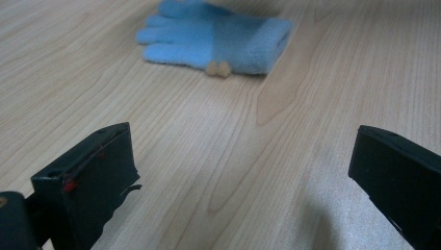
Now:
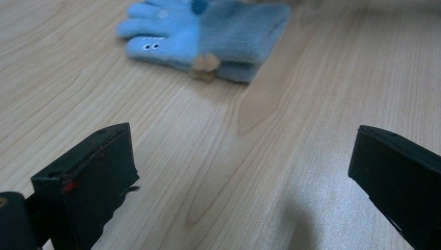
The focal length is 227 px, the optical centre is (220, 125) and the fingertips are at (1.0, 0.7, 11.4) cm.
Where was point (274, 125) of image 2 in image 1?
[293, 115]
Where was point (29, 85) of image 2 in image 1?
[55, 87]
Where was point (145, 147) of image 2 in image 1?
[164, 140]
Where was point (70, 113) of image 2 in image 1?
[92, 110]
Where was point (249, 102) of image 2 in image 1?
[266, 94]
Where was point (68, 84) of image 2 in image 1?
[90, 85]
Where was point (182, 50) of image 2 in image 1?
[197, 55]
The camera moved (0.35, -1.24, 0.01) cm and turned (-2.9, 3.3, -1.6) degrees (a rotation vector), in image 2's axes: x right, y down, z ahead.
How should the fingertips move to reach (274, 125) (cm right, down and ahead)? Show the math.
Same point in image 1: (293, 115)
Lens distortion: small
Corrected for the turn = (293, 115) rotated by (2.9, -3.3, 1.6) degrees = (279, 106)
Disparity in y = 106 - 125 = -19 px
Pixels from centre = 106 - 125 = -19 px
Depth = (focal length * move down - pixels from centre * move ahead) / disparity = (227 * (-1.24) - (-19) * 0.01) / (-19) = (-281.48 - (-0.19)) / (-19) = -281.29 / (-19) = 14.8 cm
Right of the camera = (x - centre x) * depth / focal length = (274 - 220) * 14.8 / 227 = 3.5 cm
Down from the camera = (y - centre y) * depth / focal length = (125 - 125) * 14.8 / 227 = 0.0 cm
Offset = (right, down, depth) - fingertips = (3.5, 0.0, 14.8) - (1.0, 0.7, 11.4) = (2.5, -0.7, 3.4) cm
Between the fingers? no
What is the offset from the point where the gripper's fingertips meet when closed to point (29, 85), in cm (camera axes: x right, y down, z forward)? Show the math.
Same point in image 1: (55, 87)
Lens distortion: small
Corrected for the turn = (55, 87) rotated by (2.9, -3.3, 1.6) degrees = (34, 68)
Disparity in y = 68 - 85 = -17 px
Pixels from centre = 68 - 125 = -57 px
Depth = (focal length * move down - pixels from centre * move ahead) / disparity = (227 * (-1.24) - (-57) * 0.01) / (-17) = (-281.48 - (-0.57)) / (-17) = -280.91 / (-17) = 16.5 cm
Right of the camera ~ -14.1 cm
Down from the camera ~ -2.9 cm
Offset = (right, down, depth) - fingertips = (-14.1, -2.9, 16.5) - (1.0, 0.7, 11.4) = (-15.1, -3.6, 5.1) cm
Between the fingers? no
